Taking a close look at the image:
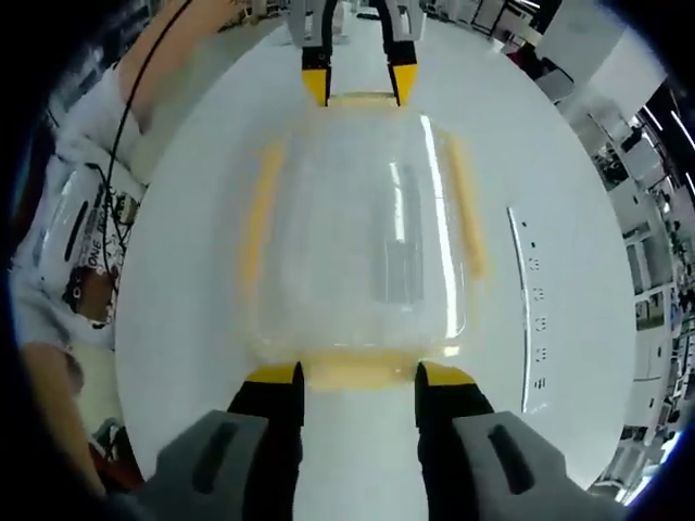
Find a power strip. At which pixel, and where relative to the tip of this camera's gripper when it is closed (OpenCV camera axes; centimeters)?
[528,314], offset (20.9, 1.0, 10.6)

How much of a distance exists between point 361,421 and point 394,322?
0.107 m

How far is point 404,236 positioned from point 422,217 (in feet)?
0.116

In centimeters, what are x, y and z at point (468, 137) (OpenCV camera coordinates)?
(18.9, -21.9, 31.8)

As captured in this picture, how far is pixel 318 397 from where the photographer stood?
0.620ft

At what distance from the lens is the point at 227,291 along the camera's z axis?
210mm

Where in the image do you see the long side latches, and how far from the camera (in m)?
[260,223], 0.236 m

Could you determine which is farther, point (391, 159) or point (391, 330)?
point (391, 159)

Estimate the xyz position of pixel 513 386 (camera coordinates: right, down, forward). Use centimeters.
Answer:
(18.9, 15.1, 20.4)

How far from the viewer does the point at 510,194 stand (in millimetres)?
289

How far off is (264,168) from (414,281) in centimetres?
22.9

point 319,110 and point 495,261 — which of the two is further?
point 319,110

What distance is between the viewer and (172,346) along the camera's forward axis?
0.183 metres

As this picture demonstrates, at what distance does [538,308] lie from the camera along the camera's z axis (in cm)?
23.7

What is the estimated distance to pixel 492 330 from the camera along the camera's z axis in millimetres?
224

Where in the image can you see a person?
(65, 250)

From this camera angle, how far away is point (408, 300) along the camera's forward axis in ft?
0.743

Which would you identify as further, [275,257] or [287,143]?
[287,143]

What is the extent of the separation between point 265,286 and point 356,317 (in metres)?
0.096

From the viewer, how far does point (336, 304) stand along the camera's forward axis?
0.218m
